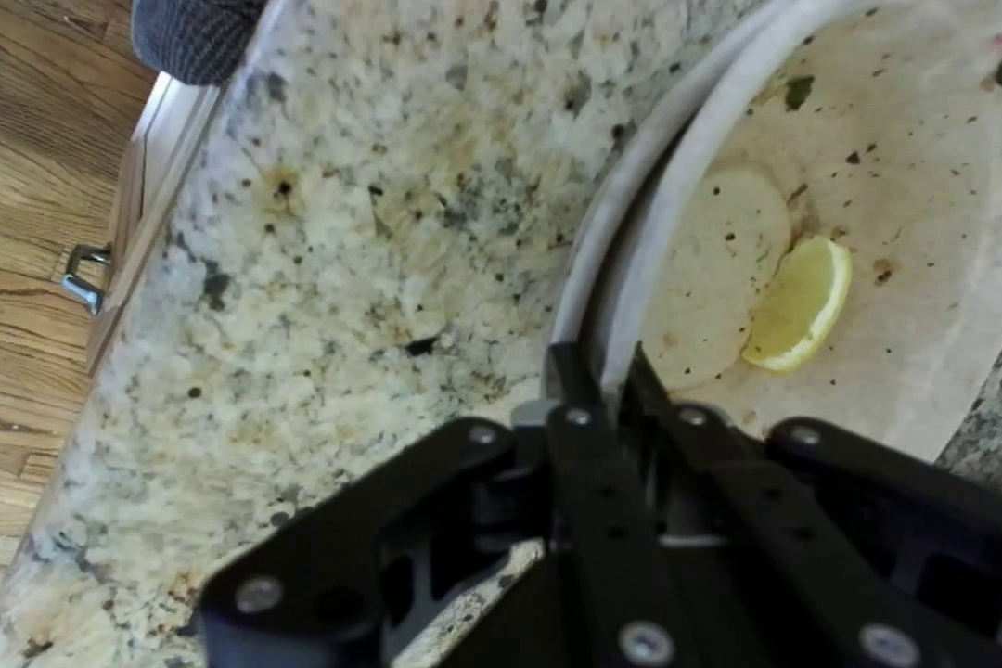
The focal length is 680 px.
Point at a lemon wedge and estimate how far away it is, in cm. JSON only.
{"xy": [799, 304], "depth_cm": 26.3}
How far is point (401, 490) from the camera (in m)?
0.104
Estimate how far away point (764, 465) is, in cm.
10.5
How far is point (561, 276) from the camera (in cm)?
24.0
